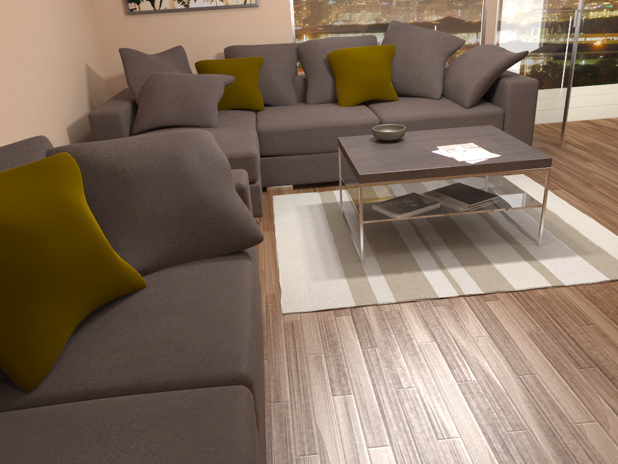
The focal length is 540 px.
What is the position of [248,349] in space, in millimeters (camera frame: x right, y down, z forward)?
(-179, 350, 1597)

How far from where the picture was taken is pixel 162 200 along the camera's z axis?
6.71 ft

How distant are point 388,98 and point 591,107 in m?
3.31

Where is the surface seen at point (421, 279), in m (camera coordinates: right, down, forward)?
(0.63, 0.26, 2.98)

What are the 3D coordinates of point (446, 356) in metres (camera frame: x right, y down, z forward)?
(0.61, 0.55, 2.36)

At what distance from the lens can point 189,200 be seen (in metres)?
2.09

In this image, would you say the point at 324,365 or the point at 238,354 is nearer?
the point at 238,354

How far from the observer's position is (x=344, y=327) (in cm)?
261

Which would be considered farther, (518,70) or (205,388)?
(518,70)

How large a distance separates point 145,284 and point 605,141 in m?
4.93

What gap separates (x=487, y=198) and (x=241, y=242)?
178cm

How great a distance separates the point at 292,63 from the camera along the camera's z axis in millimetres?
4988

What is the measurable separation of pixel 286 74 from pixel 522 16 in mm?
2377

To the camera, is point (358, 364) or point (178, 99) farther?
point (178, 99)

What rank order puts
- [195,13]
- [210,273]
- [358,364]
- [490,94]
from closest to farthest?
[210,273] → [358,364] → [490,94] → [195,13]

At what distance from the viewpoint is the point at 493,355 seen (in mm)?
2348

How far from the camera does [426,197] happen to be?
3.35 metres

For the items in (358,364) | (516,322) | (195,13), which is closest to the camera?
(358,364)

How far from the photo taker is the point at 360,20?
17.6ft

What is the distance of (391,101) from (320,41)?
85cm

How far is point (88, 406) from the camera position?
54.4 inches

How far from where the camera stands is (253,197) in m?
3.76

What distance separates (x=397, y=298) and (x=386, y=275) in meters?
0.26
